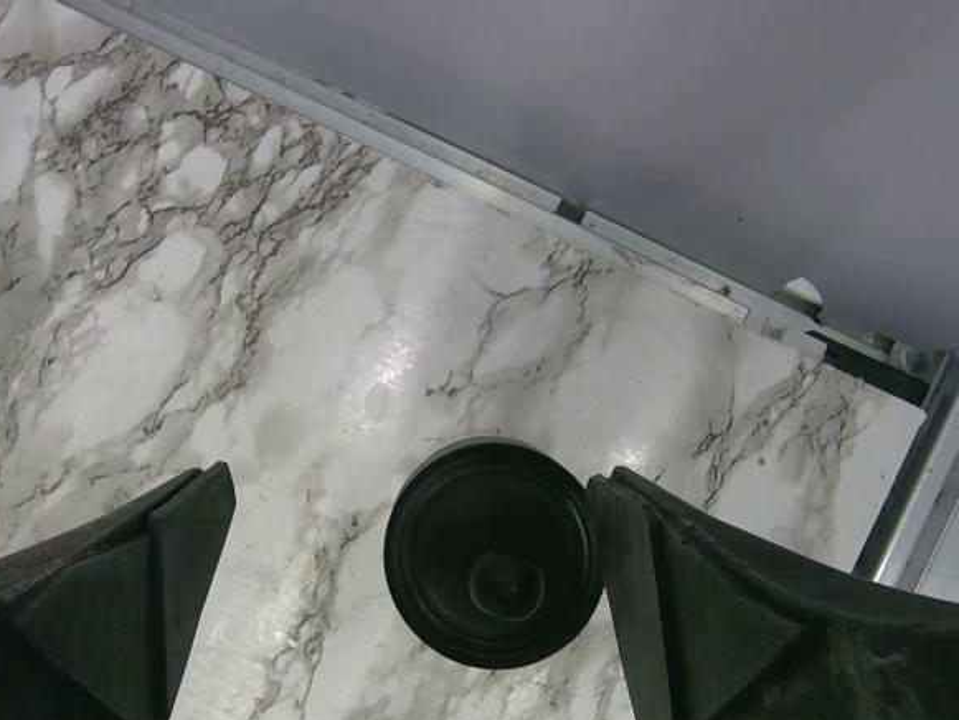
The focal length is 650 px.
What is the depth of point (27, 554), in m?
0.095
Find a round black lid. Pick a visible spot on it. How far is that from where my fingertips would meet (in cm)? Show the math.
Where the fingertips would meet: at (410, 486), depth ≈ 14.9 cm
Round black lid: at (494, 582), depth ≈ 17.1 cm
Ahead = object depth − fingertip depth = 17.1 − 14.9 = 2.2 cm
Right of the fingertips ≈ 2.1 cm
Down from the fingertips ≈ 2.8 cm
Distance = √(ahead² + right² + down²) = √(2.2² + 2.1² + 2.8²) = 4.1 cm
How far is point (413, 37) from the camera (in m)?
0.248
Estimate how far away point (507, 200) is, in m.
0.298
